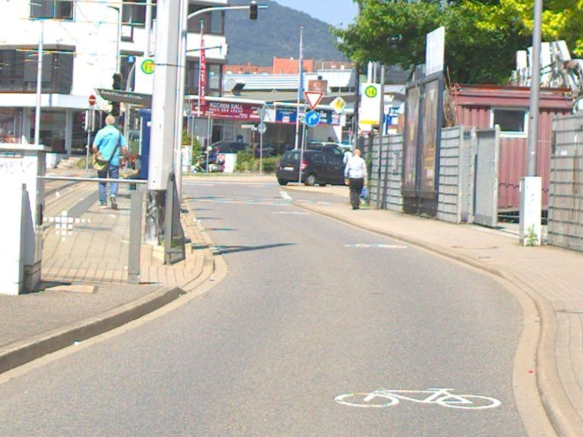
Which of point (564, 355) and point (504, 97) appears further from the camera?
point (504, 97)

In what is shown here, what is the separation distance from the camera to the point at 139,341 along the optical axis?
19.4m

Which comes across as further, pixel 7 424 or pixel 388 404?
pixel 388 404

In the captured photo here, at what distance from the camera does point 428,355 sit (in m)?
18.3

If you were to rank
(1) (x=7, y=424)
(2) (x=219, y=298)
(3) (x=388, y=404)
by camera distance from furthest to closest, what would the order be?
(2) (x=219, y=298) > (3) (x=388, y=404) > (1) (x=7, y=424)

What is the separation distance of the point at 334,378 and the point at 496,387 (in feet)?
3.77

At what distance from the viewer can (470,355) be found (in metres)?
18.5

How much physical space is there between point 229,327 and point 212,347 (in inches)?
83.5

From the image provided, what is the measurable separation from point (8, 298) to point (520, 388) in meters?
6.84

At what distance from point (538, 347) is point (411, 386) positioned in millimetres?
3561

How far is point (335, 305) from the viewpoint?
23985 millimetres

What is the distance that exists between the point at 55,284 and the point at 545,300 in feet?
16.9

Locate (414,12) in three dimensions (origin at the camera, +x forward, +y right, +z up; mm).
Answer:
(71162, 3485, 5840)

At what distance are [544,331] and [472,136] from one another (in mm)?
33627

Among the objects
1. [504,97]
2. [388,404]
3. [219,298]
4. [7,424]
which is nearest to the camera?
[7,424]

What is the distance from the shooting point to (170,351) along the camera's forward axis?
1862 cm

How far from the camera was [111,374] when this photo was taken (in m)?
16.7

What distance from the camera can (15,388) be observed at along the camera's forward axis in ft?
50.8

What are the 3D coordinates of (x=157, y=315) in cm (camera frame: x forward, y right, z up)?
(2214, -118, -85)

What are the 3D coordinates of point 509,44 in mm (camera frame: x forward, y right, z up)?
(72341, 6292, 5008)

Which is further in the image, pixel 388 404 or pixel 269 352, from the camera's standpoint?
pixel 269 352

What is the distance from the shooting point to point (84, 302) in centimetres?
2192

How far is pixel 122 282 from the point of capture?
24247 mm
